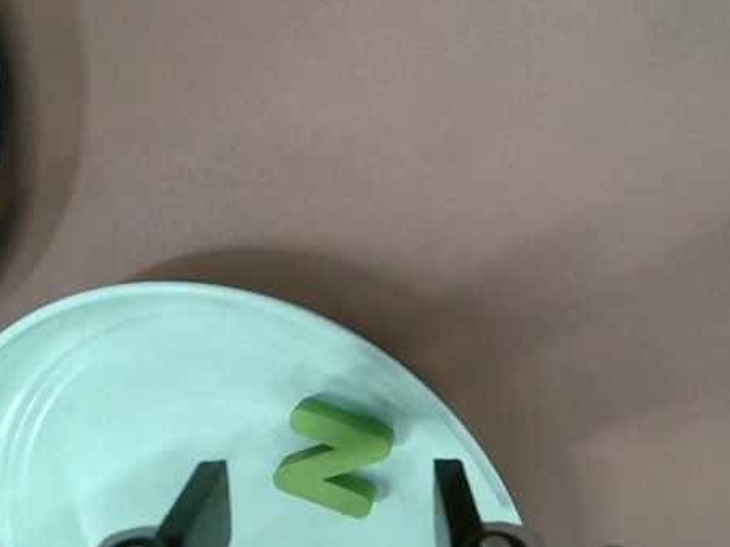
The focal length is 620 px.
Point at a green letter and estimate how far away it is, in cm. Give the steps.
Location: (332, 456)
Edge pixels: (317, 504), (348, 411)
Size in the image = √((348 − 317)² + (504 − 411)²) = 98 px
True size ≈ 3.2 cm
Depth = focal length × true size ÷ size in the image = 620 × 3.2 ÷ 98 = 20.2 cm
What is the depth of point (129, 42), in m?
0.18
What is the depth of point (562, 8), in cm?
16.0
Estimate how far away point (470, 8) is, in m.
0.16
